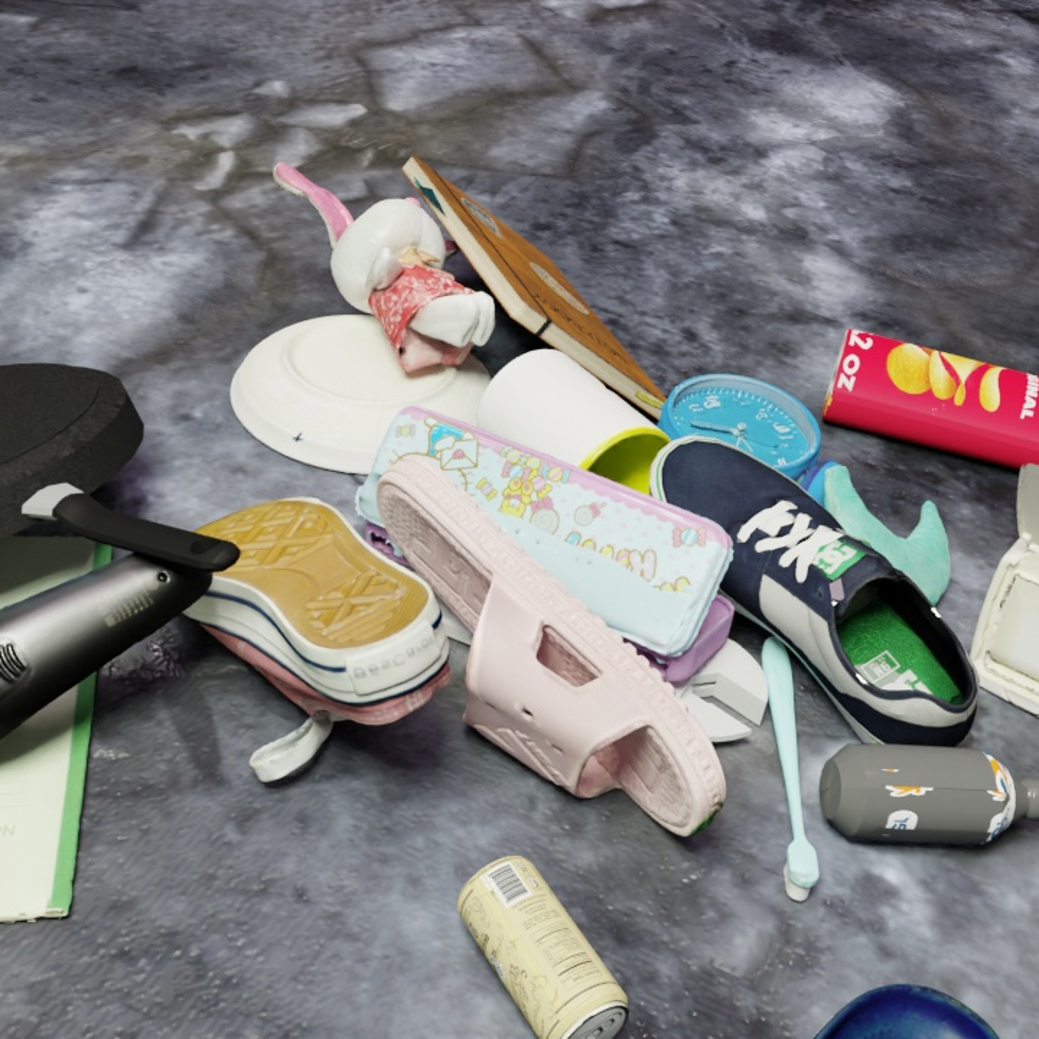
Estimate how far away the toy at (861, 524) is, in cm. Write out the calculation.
Opposite edges: (823, 470), (950, 579)
Physical span across the view ≈ 10.1 cm
Span in pixels = sqrt((950 - 823)^2 + (579 - 470)^2) = 167 px
Focal length ≈ 1320 px
Distance = focal length * physical span / span in pixels = 1320 * 10.1 / 167 = 79.8 cm
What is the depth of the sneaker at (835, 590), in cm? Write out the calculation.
Opposite edges: (674, 440), (962, 742)
Physical span across the view ≈ 22.4 cm
Span in pixels = sqrt((962 - 674)^2 + (742 - 440)^2) = 417 px
Distance = focal length * physical span / span in pixels = 1320 * 22.4 / 417 = 70.9 cm
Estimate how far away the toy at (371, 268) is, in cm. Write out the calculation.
Opposite edges: (280, 162), (435, 368)
Physical span across the view ≈ 17.4 cm
Span in pixels = sqrt((435 - 280)^2 + (368 - 162)^2) = 258 px
Distance = focal length * physical span / span in pixels = 1320 * 17.4 / 258 = 89.0 cm
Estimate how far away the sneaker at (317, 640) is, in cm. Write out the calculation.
Opposite edges: (205, 524), (308, 764)
Physical span across the view ≈ 12.9 cm
Span in pixels = sqrt((308 - 205)^2 + (764 - 524)^2) = 261 px
Distance = focal length * physical span / span in pixels = 1320 * 12.9 / 261 = 65.2 cm
